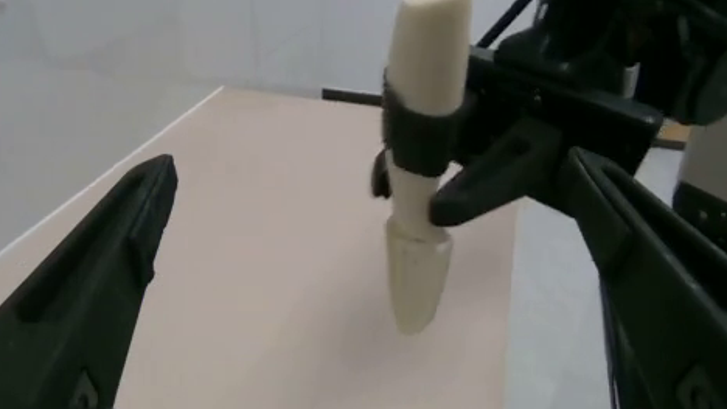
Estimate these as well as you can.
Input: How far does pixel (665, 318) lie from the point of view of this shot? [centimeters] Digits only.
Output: 9.0
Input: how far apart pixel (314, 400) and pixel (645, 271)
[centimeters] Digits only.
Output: 35.3
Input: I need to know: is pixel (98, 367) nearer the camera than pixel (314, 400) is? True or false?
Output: True.
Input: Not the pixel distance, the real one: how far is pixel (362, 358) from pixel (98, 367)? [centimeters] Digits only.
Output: 38.1
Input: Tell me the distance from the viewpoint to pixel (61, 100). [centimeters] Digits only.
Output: 58.2
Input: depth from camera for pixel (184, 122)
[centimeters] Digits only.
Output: 83.4
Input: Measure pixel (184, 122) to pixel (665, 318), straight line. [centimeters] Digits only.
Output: 84.0
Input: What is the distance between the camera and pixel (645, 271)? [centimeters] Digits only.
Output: 9.6
